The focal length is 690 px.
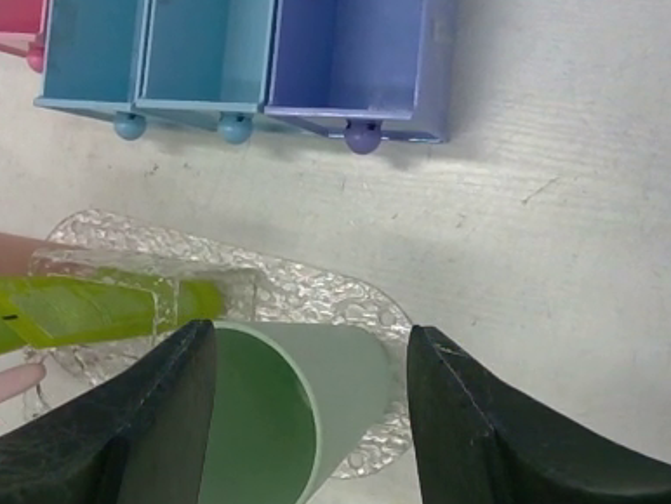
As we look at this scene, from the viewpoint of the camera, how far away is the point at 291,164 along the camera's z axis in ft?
1.336

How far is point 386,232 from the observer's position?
0.385m

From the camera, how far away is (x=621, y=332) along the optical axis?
0.338 metres

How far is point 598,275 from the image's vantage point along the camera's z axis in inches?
13.46

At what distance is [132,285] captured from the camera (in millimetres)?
342

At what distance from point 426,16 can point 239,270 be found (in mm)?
178

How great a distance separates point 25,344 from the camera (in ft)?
1.035

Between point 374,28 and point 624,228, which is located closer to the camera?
point 624,228

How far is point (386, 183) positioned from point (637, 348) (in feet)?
0.506

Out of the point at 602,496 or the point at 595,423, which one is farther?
the point at 595,423

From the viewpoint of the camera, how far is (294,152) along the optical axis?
40.7 cm

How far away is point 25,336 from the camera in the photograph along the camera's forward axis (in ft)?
0.942

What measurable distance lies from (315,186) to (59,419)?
319mm

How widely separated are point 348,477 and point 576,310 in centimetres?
15.8

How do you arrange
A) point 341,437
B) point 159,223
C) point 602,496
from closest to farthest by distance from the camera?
1. point 602,496
2. point 341,437
3. point 159,223

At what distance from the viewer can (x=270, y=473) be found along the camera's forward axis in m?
0.311

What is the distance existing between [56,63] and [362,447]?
0.283m

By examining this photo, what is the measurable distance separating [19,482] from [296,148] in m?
0.355

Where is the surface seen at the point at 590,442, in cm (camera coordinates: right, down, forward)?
(3.1, 2.3, 8.2)

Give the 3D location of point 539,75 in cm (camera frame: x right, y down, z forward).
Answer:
(10.5, -9.0, 35.2)

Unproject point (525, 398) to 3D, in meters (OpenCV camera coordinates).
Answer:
(0.028, 0.021, 0.099)

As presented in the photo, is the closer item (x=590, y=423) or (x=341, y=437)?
(x=341, y=437)

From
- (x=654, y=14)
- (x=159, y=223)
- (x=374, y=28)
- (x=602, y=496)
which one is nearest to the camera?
(x=602, y=496)
